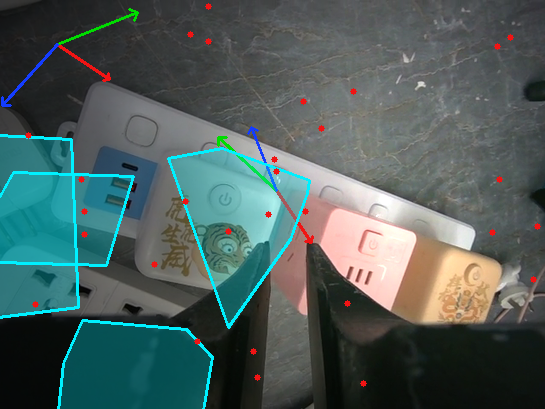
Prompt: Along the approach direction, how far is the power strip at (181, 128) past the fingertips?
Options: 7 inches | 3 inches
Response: 3 inches

